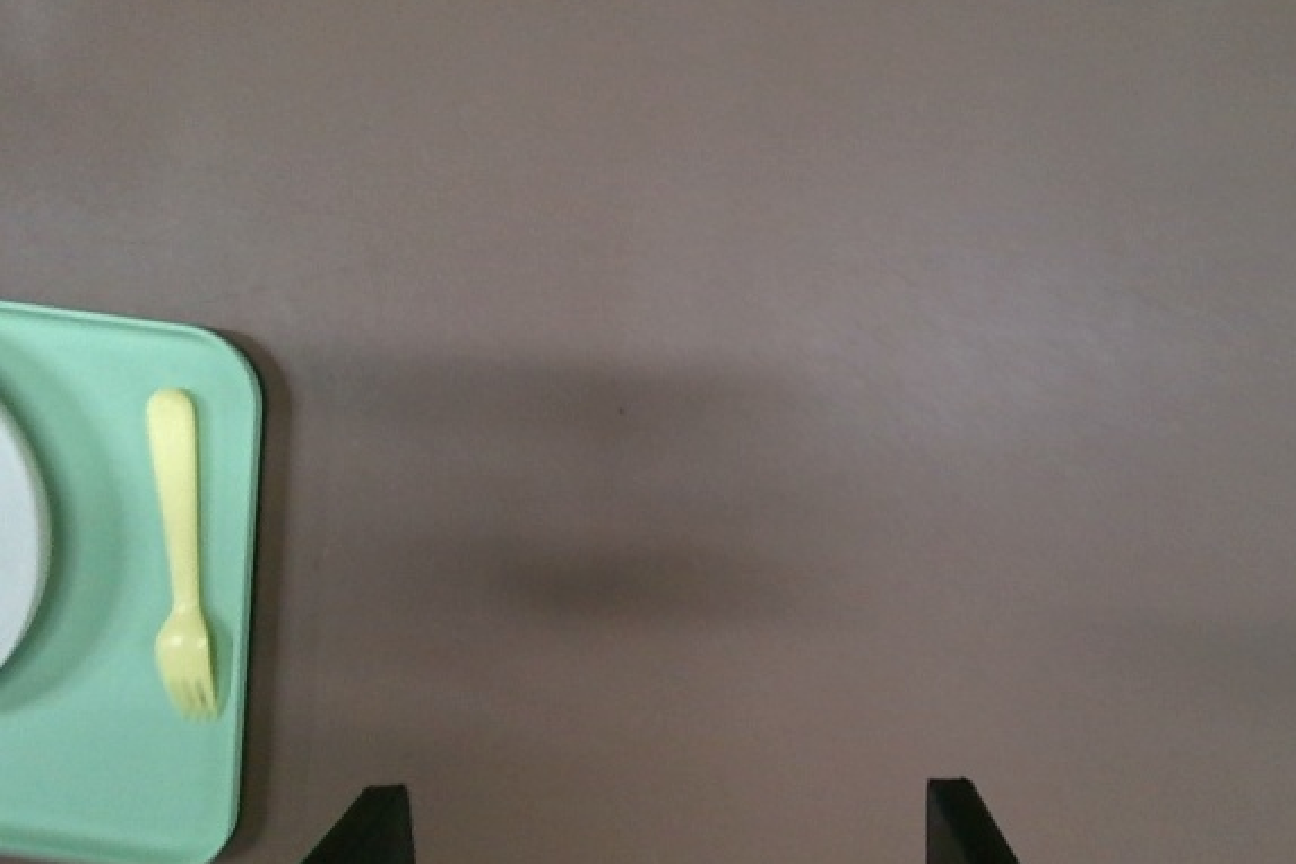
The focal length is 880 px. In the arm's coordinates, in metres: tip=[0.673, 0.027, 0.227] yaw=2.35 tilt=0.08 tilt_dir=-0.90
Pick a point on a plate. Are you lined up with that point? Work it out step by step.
Plate: at (23, 496)
Going straight down, the gripper lands at: (740, 555)
Offset right in the picture ~ -0.337 m
Offset up in the picture ~ 0.029 m
Picture right, in the arm's axes = (cos(yaw), sin(yaw)) = (cos(2.35), sin(2.35)) = (-0.703, 0.711)
Picture up, in the arm's axes = (-sin(yaw), cos(yaw)) = (-0.711, -0.703)
Move = offset right * picture right + offset up * picture up = -0.337 * (-0.703, 0.711) + 0.029 * (-0.711, -0.703) = (0.216, -0.260) m
Goal = tip + move = (0.673, 0.027) + (0.216, -0.260) = (0.889, -0.233) m
Distance to move = sqrt(0.216**2 + (-0.260)**2) = 0.338 m
Lined up (within 0.02 m)? 0.338 >= 0.02, so no
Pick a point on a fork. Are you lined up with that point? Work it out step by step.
Fork: at (184, 643)
Going straight down, the gripper lands at: (740, 555)
Offset right in the picture ~ -0.262 m
Offset up in the picture ~ -0.041 m
Picture right, in the arm's axes = (cos(yaw), sin(yaw)) = (cos(2.35), sin(2.35)) = (-0.703, 0.711)
Picture up, in the arm's axes = (-sin(yaw), cos(yaw)) = (-0.711, -0.703)
Move = offset right * picture right + offset up * picture up = -0.262 * (-0.703, 0.711) + (-0.041) * (-0.711, -0.703) = (0.213, -0.157) m
Goal = tip + move = (0.673, 0.027) + (0.213, -0.157) = (0.886, -0.130) m
Distance to move = sqrt(0.213**2 + (-0.157)**2) = 0.265 m
Lined up (within 0.02 m)? 0.265 >= 0.02, so no
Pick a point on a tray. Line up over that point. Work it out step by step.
Tray: at (118, 785)
Going straight down, the gripper lands at: (740, 555)
Offset right in the picture ~ -0.305 m
Offset up in the picture ~ -0.114 m
Picture right, in the arm's axes = (cos(yaw), sin(yaw)) = (cos(2.35), sin(2.35)) = (-0.703, 0.711)
Picture up, in the arm's axes = (-sin(yaw), cos(yaw)) = (-0.711, -0.703)
Move = offset right * picture right + offset up * picture up = -0.305 * (-0.703, 0.711) + (-0.114) * (-0.711, -0.703) = (0.295, -0.137) m
Goal = tip + move = (0.673, 0.027) + (0.295, -0.137) = (0.968, -0.110) m
Distance to move = sqrt(0.295**2 + (-0.137)**2) = 0.325 m
Lined up to begin with (within 0.02 m)? 0.325 >= 0.02, so no
